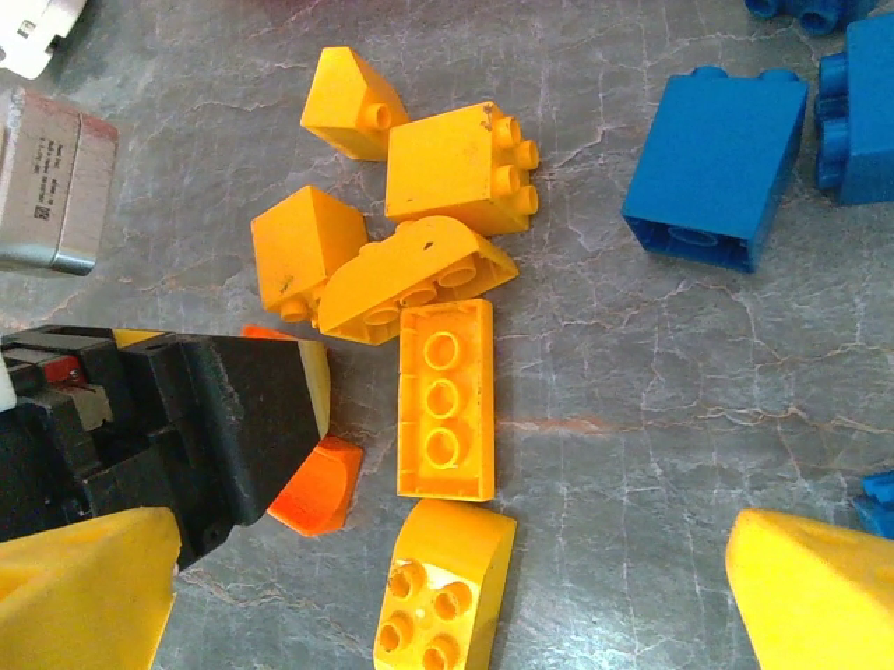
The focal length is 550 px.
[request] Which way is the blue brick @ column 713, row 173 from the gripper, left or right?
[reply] Right
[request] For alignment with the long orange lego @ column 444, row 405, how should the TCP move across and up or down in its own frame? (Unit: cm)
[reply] Left: 0.3 cm / down: 3.0 cm
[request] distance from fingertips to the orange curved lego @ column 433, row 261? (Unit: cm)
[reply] 9.2 cm
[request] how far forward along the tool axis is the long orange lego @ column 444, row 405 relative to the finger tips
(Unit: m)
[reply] 0.084 m
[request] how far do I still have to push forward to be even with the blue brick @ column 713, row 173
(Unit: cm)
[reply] 6.4 cm
